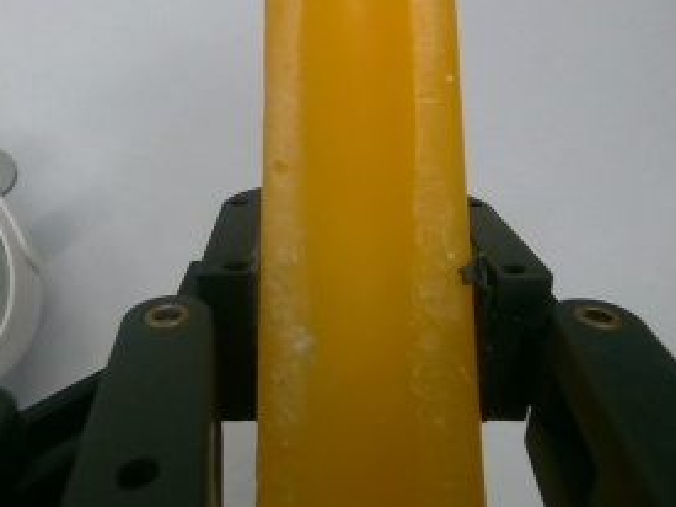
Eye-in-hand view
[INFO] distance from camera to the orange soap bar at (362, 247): 8.1 centimetres
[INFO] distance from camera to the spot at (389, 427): 7.6 centimetres
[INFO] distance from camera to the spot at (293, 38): 8.8 centimetres
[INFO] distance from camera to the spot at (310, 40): 8.7 centimetres
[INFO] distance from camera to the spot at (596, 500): 6.2 centimetres
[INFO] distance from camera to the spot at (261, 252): 8.3 centimetres
